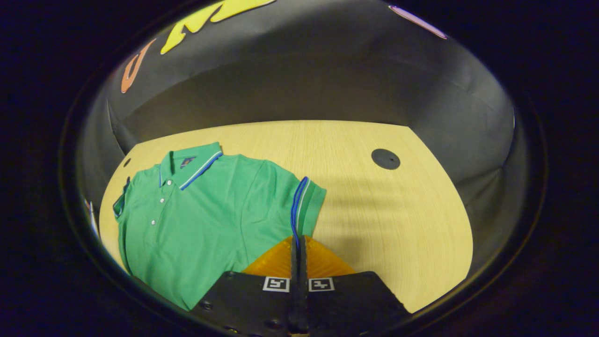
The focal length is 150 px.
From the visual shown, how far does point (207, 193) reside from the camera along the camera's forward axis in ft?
0.610

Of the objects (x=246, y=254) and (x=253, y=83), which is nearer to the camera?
(x=246, y=254)

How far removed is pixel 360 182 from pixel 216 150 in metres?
0.258

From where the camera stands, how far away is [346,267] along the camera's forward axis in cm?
8.1

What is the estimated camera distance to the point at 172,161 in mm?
242

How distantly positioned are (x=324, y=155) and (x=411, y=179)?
0.150 meters

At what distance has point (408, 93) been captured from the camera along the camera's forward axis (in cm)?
21.7

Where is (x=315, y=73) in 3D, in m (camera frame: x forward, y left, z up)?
(0.216, -0.027, 0.207)

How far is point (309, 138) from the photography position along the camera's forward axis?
0.880 feet

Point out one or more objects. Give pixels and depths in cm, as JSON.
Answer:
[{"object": "dark round cap", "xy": [385, 159], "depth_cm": 22.0}, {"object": "wooden table", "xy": [398, 220], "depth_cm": 14.5}, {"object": "green polo shirt", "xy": [201, 220], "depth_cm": 15.5}]

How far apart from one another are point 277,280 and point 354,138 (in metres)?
0.272

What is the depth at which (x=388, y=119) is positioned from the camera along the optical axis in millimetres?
298

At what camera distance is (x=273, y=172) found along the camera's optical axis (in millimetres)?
212

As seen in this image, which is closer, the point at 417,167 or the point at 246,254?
the point at 246,254

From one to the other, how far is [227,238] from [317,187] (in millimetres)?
133

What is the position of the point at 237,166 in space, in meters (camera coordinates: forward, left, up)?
(0.217, 0.097, 0.011)

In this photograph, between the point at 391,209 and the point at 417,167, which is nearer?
the point at 391,209

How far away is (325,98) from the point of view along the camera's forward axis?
269mm
